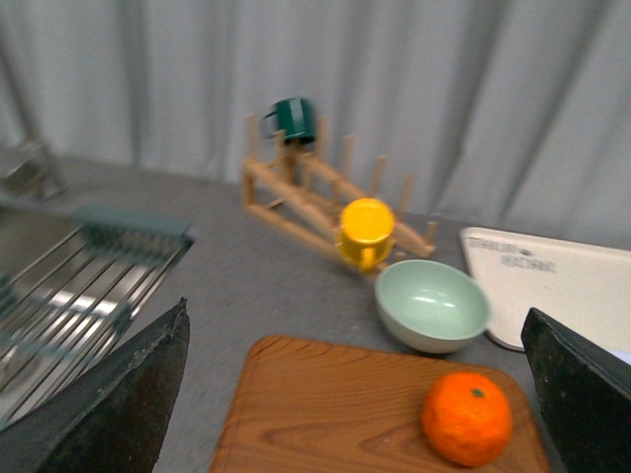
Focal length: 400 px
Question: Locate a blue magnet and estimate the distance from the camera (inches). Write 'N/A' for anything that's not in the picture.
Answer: N/A

